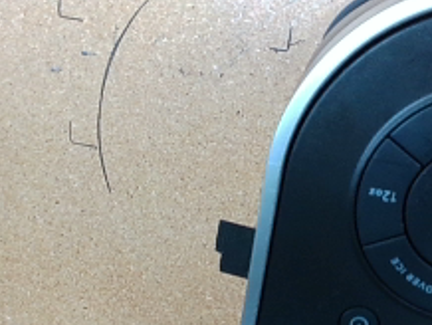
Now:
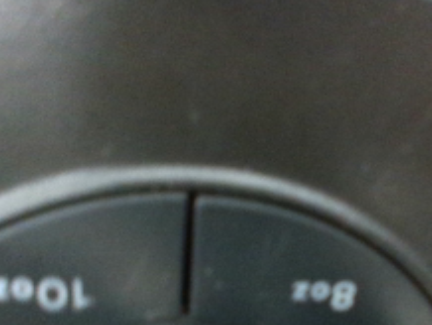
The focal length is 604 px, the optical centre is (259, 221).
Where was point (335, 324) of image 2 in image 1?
out of view
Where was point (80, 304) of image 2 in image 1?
out of view
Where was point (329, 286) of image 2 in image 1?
out of view
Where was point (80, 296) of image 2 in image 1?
out of view
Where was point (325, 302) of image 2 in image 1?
out of view
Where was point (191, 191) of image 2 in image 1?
out of view
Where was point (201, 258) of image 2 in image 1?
out of view
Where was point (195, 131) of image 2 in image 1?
out of view
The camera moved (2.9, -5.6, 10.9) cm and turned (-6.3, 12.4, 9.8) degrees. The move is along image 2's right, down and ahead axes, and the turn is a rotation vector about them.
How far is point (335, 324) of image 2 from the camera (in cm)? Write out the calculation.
In image 1: out of view, so can't triangulate
Depth ≈ 6.1 cm
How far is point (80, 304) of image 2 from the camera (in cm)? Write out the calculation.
In image 1: out of view, so can't triangulate
Depth ≈ 5.6 cm
